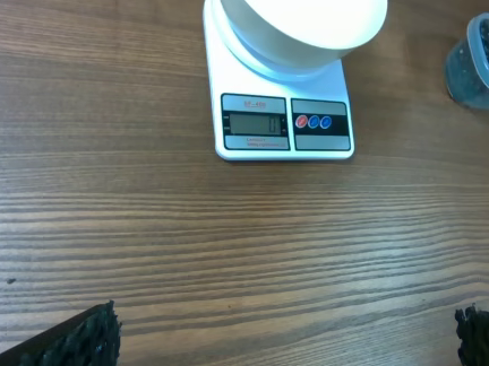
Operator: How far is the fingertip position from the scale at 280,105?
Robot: The gap is 11.9 inches.
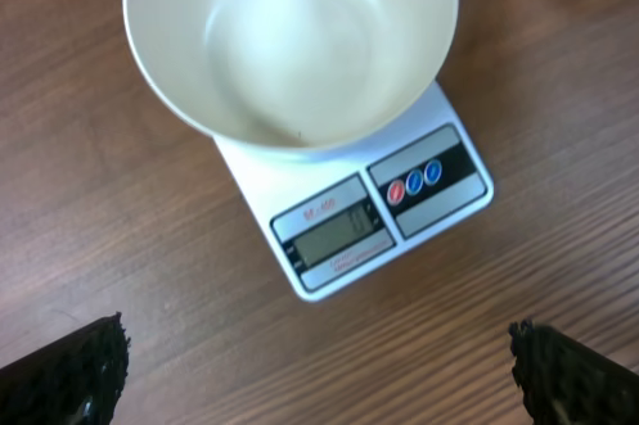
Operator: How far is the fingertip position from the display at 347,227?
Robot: The gap is 7.2 inches.
